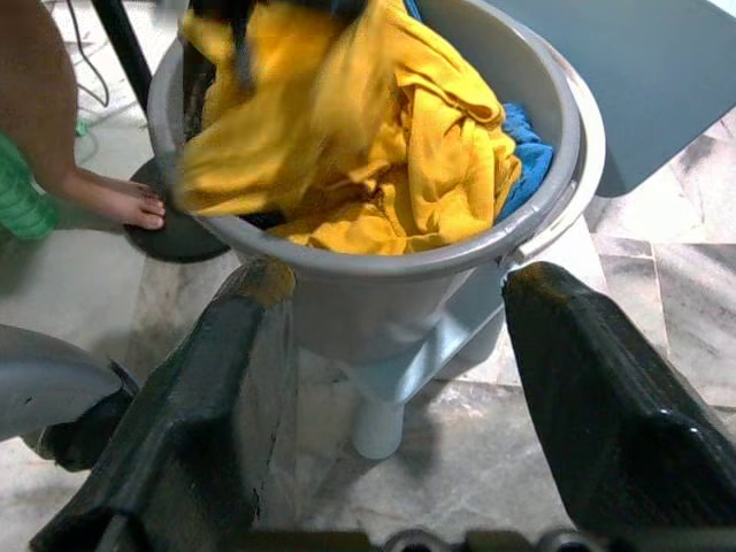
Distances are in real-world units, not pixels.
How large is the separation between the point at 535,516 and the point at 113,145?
1.163 meters

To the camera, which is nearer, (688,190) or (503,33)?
(503,33)

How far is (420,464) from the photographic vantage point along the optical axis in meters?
0.786

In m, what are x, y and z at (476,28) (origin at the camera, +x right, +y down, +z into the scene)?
(0.101, -0.226, 0.427)

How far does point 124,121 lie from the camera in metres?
1.130

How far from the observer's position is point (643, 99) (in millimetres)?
406

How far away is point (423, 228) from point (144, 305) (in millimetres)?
754

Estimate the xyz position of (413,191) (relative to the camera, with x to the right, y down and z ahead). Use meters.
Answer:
(0.032, -0.057, 0.321)

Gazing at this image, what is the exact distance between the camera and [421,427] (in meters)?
0.815

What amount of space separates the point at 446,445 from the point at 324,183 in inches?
24.14

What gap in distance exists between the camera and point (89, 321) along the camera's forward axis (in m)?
0.885

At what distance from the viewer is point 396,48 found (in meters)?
0.328

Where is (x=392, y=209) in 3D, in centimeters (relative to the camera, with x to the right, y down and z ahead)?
(1.8, -4.5, 33.1)

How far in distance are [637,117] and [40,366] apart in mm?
552

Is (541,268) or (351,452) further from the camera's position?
(351,452)

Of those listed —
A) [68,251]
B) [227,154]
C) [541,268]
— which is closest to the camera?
[541,268]

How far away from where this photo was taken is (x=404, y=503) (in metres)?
0.756

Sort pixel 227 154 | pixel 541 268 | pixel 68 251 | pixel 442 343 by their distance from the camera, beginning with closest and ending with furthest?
pixel 541 268 → pixel 227 154 → pixel 442 343 → pixel 68 251

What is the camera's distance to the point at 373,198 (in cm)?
34.1

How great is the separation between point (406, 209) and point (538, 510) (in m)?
0.659

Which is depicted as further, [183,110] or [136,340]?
[136,340]

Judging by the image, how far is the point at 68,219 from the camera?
988 mm

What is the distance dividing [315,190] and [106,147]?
97.8cm
